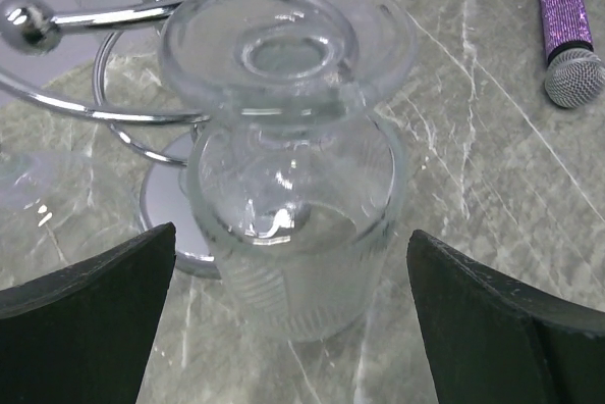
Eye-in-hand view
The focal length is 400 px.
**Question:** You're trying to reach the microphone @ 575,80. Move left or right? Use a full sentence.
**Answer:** With respect to the fingers, the microphone @ 575,80 is located on the right.

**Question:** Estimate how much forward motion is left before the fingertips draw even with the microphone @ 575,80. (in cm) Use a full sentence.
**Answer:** Along where the gripper points, the separation between its tips and the microphone @ 575,80 is 23.6cm.

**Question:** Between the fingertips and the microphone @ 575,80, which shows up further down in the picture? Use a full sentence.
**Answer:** The fingertips are further down in the picture.

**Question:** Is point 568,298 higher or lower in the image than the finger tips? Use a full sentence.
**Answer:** Point 568,298 is lower in the image.

